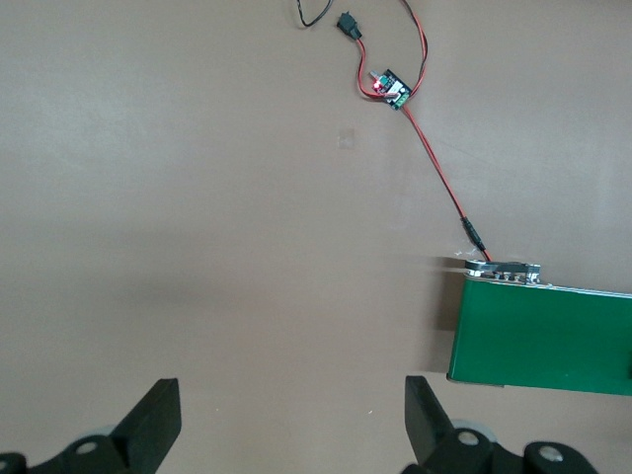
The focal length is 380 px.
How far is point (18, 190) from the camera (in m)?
0.558
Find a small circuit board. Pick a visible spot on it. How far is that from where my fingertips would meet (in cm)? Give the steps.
Where the fingertips would meet: at (295, 385), depth ≈ 16.4 cm
Small circuit board: at (389, 84), depth ≈ 54.3 cm
Ahead = object depth - fingertip depth = 54.3 - 16.4 = 37.9 cm
Right of the fingertips ≈ 11.0 cm
Down from the fingertips ≈ -28.6 cm
Straight-line distance = √(ahead² + right² + down²) = √(37.9² + 11.0² + (-28.6)²) = 48.7 cm
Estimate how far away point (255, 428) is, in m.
0.625
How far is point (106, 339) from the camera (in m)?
0.595
